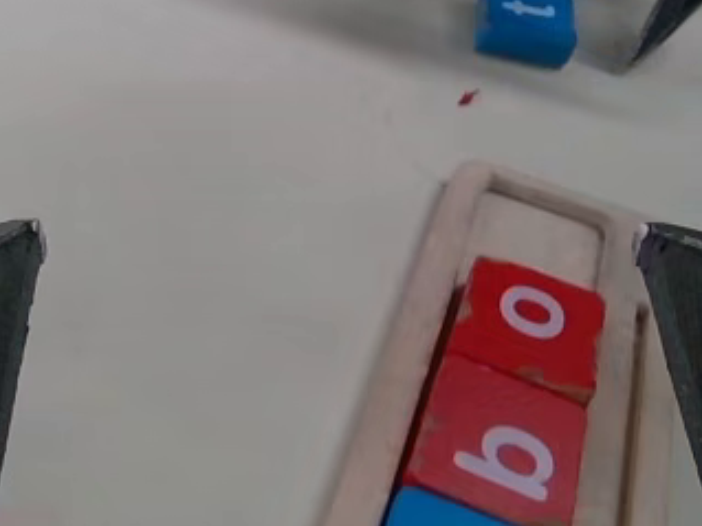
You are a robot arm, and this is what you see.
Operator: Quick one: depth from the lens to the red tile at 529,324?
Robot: Around 19.3 cm
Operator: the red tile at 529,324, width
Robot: Around 3.0 cm
